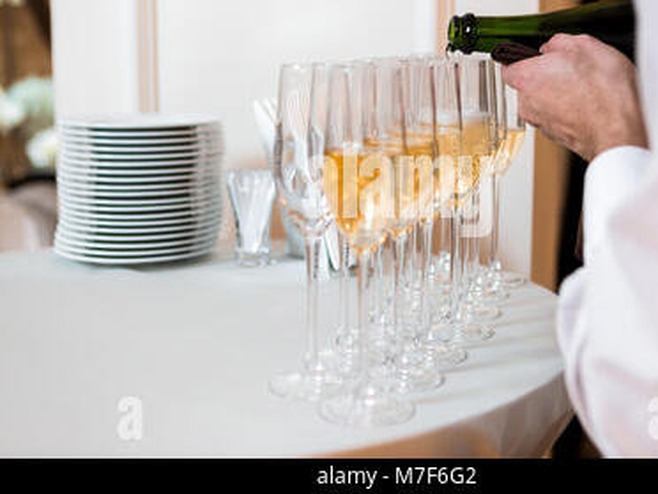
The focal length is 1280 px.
nearer item, the champagne bottle at pixel (545, 27) vs the champagne flute at pixel (359, 225):
The champagne flute
distance between the empty glass at pixel (303, 213) and the champagne bottle at pixel (545, 27):
432 millimeters
the champagne flute at pixel (359, 225) len:
213 millimeters
the empty glass at pixel (303, 213) actual length:
207 millimeters
